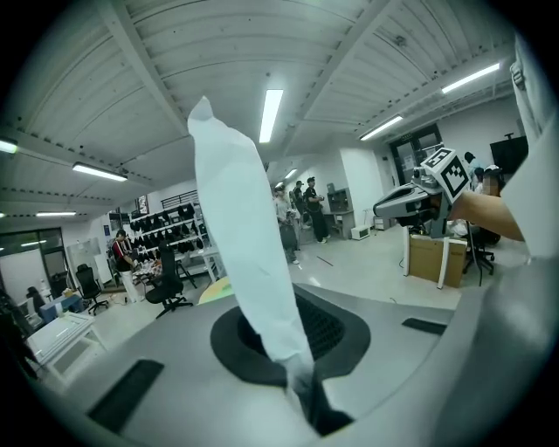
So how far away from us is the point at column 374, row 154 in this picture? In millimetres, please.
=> Depth: 3400 millimetres.
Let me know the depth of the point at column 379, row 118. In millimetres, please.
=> Looks like 2330 millimetres.
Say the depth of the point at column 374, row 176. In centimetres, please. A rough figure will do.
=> 337 centimetres.
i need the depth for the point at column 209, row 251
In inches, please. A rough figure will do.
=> Estimated at 81 inches.
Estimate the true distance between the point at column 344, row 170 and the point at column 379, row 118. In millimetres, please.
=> I get 1694 millimetres.
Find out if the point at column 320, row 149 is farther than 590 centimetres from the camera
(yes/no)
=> no
